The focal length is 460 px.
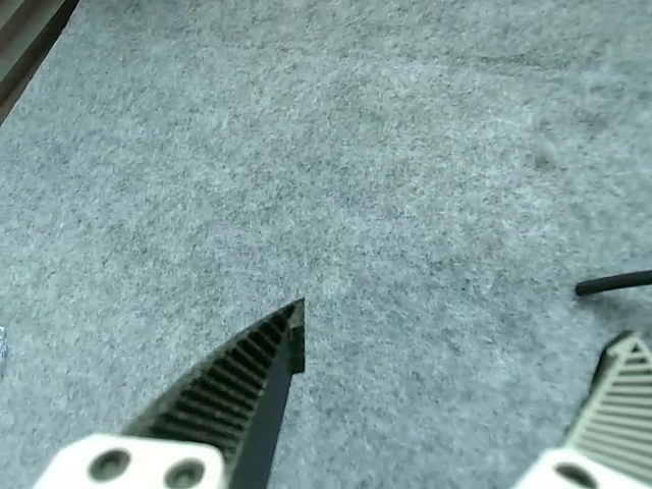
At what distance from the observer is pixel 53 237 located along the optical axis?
0.803 ft

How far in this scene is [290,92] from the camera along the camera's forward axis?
225 mm

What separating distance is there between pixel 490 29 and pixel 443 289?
0.384 feet

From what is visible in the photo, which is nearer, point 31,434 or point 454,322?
point 454,322

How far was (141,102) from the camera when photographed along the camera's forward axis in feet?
0.863

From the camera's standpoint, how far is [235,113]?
0.233 metres

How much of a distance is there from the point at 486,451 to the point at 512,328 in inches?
1.52

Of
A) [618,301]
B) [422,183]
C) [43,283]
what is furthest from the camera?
[43,283]

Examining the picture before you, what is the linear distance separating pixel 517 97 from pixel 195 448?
168mm

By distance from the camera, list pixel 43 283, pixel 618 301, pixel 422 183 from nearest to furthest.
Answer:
pixel 618 301, pixel 422 183, pixel 43 283

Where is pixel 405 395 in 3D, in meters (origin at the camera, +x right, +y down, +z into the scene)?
(0.029, 0.052, 0.154)

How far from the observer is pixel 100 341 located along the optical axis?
8.13 inches

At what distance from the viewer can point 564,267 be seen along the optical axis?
15.0 centimetres

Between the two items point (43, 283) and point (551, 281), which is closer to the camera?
point (551, 281)

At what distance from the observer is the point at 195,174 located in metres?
0.225

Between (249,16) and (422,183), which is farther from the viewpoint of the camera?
(249,16)

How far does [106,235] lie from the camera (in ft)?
0.757

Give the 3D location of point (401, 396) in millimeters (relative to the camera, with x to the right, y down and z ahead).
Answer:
(28, 52, 154)

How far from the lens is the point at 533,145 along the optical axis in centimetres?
17.0

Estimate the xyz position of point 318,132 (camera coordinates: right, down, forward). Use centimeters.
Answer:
(0.0, -4.8, 20.7)

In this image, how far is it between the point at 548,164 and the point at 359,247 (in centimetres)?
7.3

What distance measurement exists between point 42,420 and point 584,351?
214 millimetres

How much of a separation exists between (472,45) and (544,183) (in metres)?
0.074
